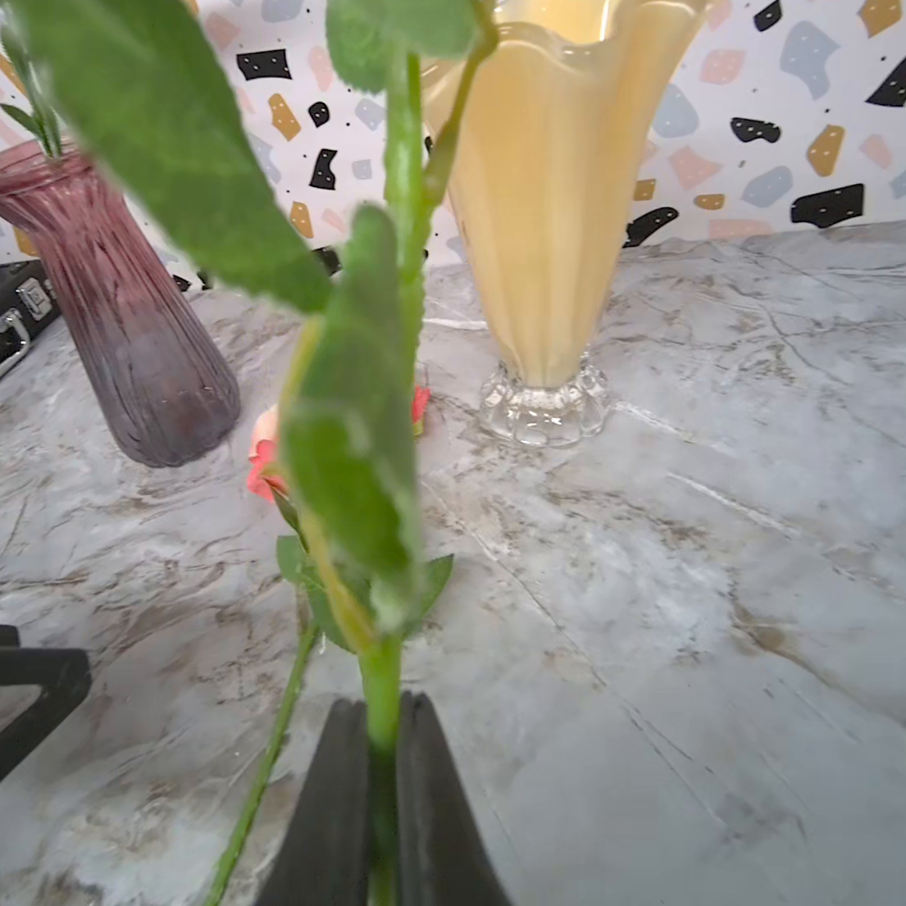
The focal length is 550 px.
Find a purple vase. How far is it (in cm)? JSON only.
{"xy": [157, 368], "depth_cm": 39.5}
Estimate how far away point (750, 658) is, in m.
0.25
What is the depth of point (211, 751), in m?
0.27
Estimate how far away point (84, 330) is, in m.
0.37
